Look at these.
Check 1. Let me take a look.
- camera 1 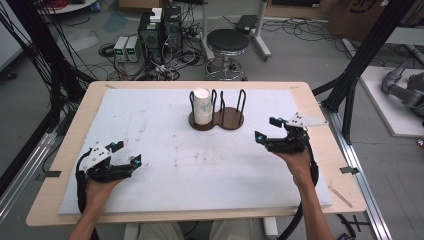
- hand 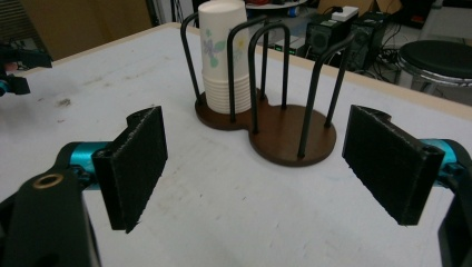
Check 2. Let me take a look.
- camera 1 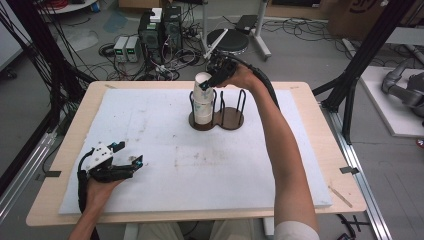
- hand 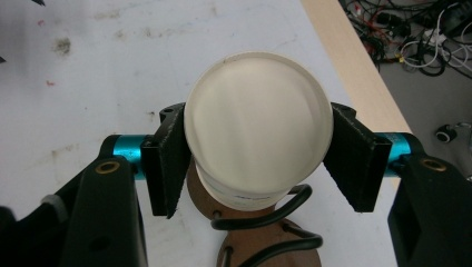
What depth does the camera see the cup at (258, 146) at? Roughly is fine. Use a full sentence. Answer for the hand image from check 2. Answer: The scene depth at the cup at (258, 146) is 9 cm.
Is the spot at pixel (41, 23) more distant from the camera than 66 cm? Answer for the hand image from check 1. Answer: yes
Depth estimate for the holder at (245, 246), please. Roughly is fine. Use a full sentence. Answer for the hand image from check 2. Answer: The distance from the camera to the holder at (245, 246) is 25 cm.
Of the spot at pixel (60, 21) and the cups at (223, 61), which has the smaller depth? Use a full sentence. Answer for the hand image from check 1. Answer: Weighing the spot at pixel (60, 21) against the cups at (223, 61) for camera distance, the nearer is the cups at (223, 61).
